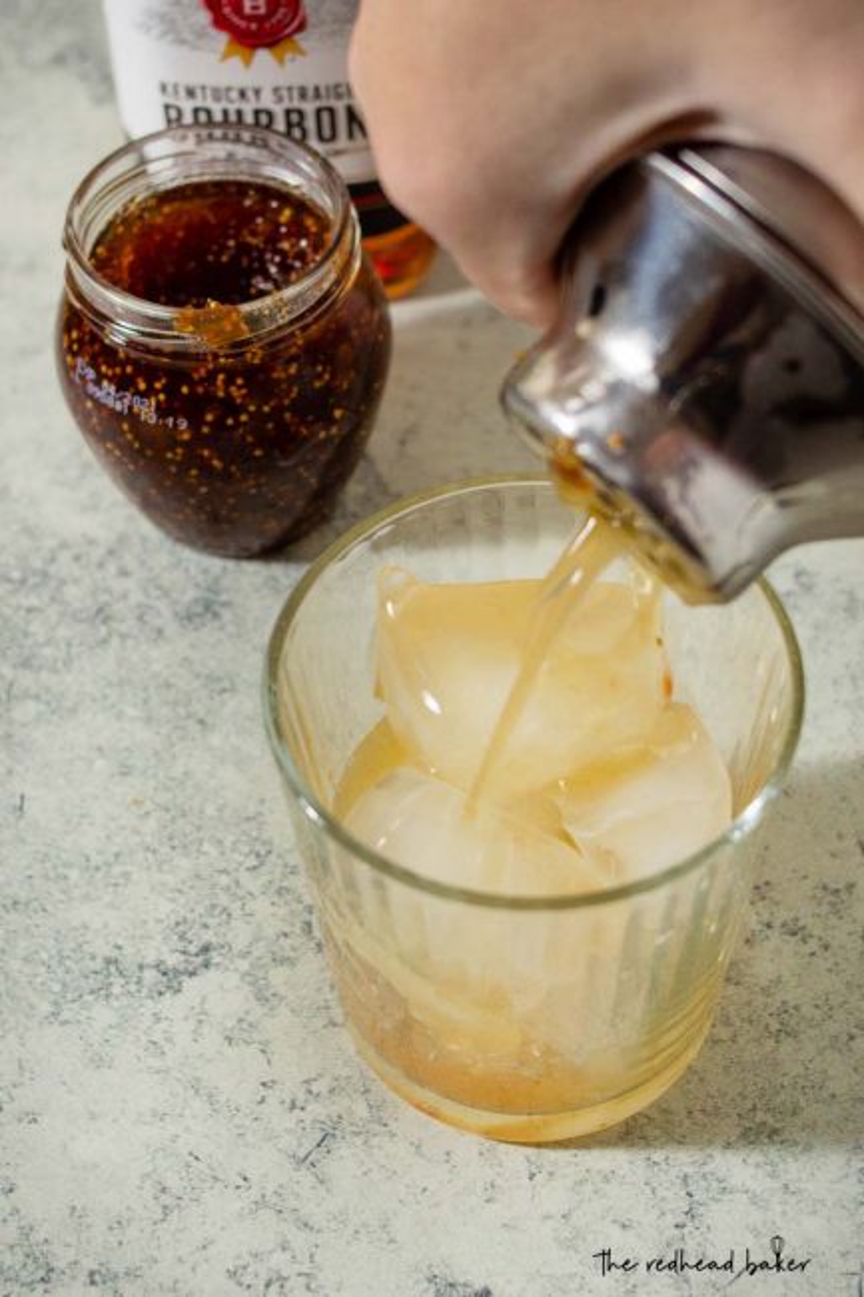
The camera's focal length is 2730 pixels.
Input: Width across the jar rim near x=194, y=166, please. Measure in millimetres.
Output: Around 64 millimetres, I'd say.
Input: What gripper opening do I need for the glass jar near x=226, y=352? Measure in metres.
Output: 0.071 metres wide.
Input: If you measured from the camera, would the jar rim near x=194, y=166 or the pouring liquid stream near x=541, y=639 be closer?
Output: The pouring liquid stream is nearer the lens.
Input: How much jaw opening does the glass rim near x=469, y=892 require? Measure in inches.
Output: Looks like 3.6 inches.
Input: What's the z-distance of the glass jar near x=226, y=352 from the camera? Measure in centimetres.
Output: I'd say 56.8 centimetres.
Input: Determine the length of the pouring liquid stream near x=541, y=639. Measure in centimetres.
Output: Around 5.9 centimetres, longest side.
